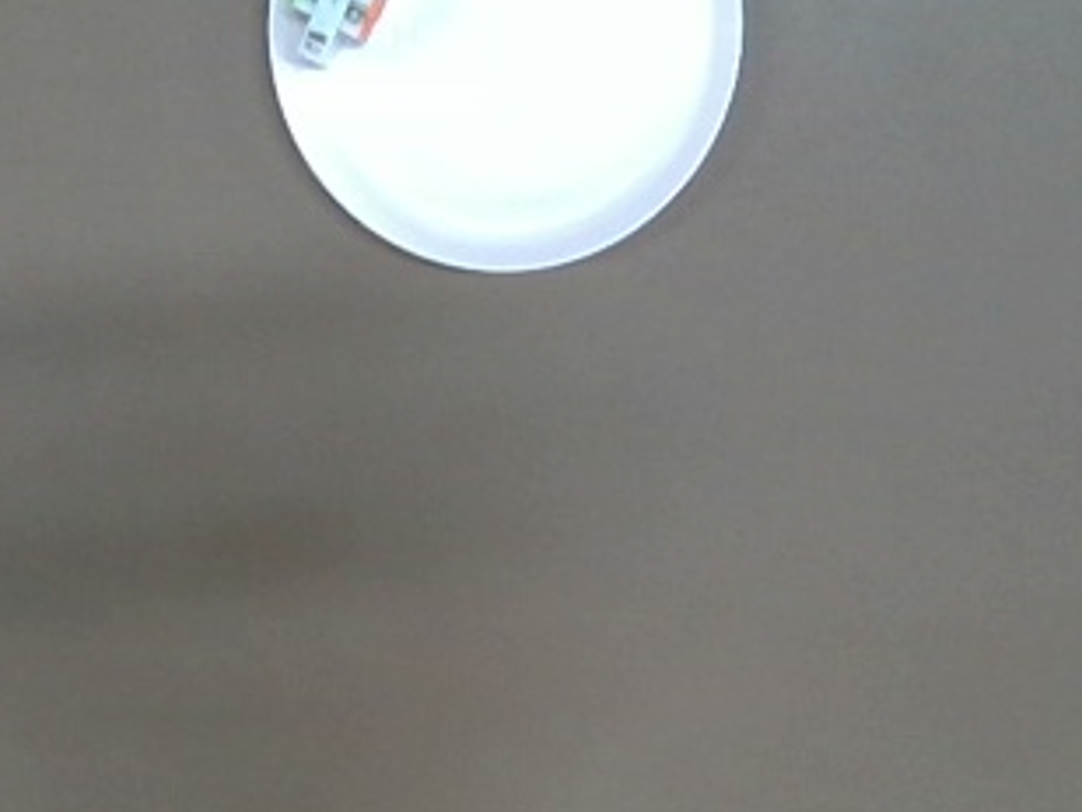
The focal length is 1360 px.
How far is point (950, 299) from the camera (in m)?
0.567
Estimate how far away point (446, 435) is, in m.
0.587
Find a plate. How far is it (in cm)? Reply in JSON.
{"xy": [533, 99], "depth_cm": 54.8}
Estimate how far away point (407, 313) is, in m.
0.573
